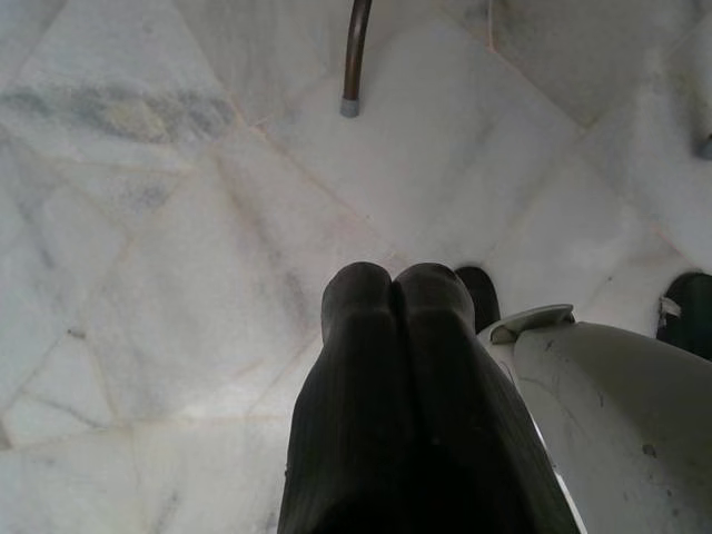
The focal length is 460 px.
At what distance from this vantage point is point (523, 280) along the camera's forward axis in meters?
0.606

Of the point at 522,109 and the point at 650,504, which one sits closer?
the point at 650,504

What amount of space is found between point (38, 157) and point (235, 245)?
34.5 cm

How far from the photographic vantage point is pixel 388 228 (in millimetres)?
622

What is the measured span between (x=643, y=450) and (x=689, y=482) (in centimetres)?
1.7

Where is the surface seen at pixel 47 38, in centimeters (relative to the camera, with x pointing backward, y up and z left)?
(-68.3, 34.3, 47.0)

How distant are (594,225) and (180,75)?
61.4cm

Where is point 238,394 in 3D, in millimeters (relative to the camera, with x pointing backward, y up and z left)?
(-666, -189, 176)

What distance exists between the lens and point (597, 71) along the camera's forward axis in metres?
0.588

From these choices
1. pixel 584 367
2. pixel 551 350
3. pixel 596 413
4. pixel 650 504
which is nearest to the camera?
pixel 650 504

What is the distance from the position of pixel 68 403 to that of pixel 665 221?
0.894m

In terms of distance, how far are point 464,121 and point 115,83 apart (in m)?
0.513

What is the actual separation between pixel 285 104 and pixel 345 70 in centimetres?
9.6

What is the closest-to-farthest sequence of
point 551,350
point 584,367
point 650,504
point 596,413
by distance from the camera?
point 650,504 → point 596,413 → point 584,367 → point 551,350

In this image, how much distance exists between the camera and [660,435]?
0.470ft

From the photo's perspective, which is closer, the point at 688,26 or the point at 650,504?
the point at 650,504

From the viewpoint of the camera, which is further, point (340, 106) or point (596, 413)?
point (340, 106)

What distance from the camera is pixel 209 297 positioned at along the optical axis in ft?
2.169

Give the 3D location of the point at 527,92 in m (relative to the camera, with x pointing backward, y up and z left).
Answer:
(-0.599, 0.229, -0.224)

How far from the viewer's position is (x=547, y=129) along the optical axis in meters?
0.598

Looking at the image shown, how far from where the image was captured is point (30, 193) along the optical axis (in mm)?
692

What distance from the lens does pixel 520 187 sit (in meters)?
0.601

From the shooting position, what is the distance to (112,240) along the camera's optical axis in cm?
67.4
